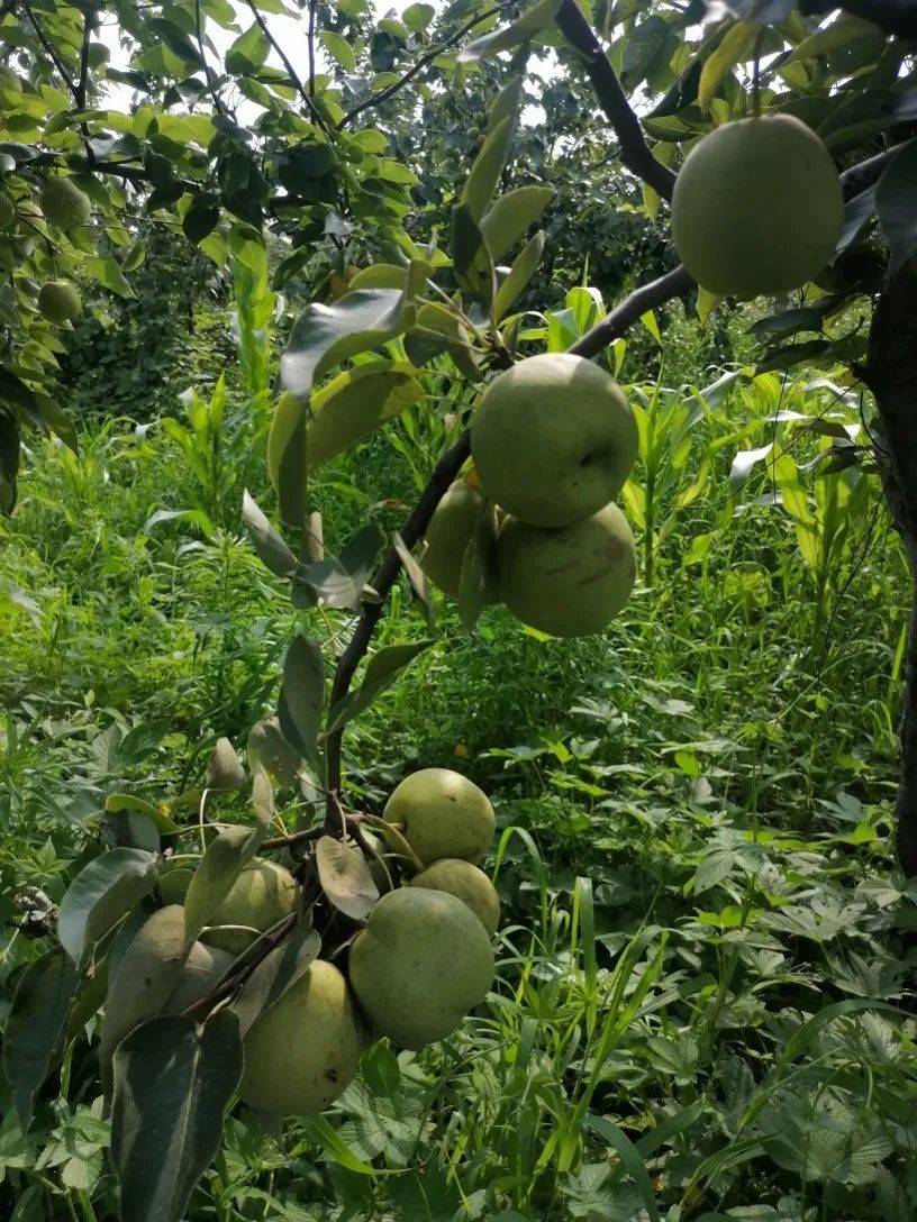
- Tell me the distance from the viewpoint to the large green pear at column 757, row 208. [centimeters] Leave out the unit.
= 73.5
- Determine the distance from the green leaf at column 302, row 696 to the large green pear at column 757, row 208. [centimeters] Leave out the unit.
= 30.5
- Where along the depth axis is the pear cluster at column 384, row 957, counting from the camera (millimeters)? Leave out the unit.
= 797
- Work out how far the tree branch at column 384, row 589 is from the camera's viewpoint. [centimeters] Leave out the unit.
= 79.0
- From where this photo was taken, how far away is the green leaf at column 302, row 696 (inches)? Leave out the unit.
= 29.5
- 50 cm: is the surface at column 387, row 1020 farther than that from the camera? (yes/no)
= Yes.
